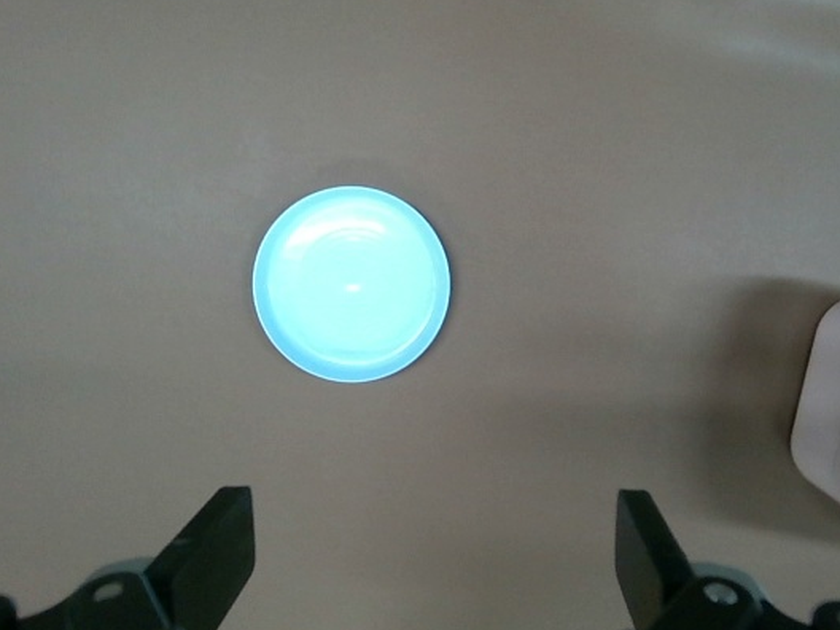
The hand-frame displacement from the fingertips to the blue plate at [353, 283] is ten centimetres to the left, three centimetres up and forty-three centimetres forward.
